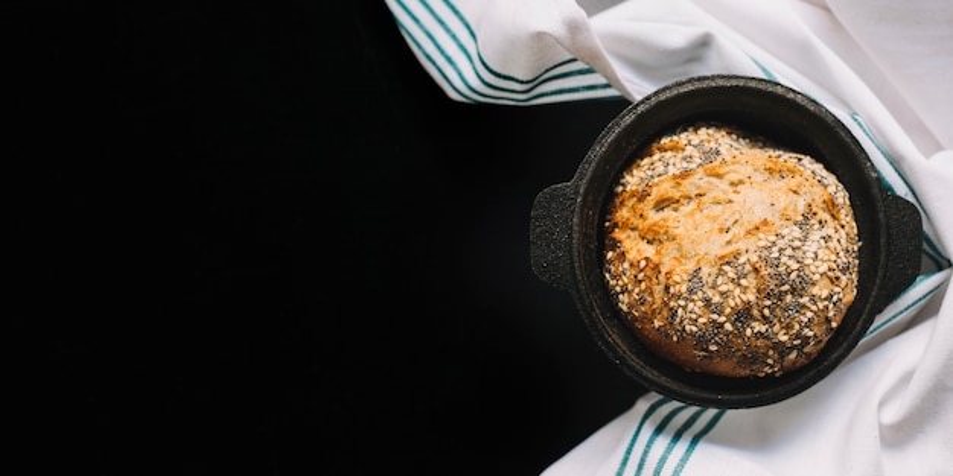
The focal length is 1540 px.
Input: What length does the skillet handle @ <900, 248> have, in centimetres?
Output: 4.9 cm, roughly.
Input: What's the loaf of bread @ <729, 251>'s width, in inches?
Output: I'd put it at 4.5 in.
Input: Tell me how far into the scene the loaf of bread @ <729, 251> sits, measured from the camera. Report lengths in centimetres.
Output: It's 66.0 cm away.
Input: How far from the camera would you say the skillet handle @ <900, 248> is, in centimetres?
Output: About 66.9 cm.
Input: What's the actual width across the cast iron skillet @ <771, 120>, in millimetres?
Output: 170 mm, roughly.
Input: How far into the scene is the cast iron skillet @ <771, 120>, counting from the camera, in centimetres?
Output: The depth is 69.1 cm.
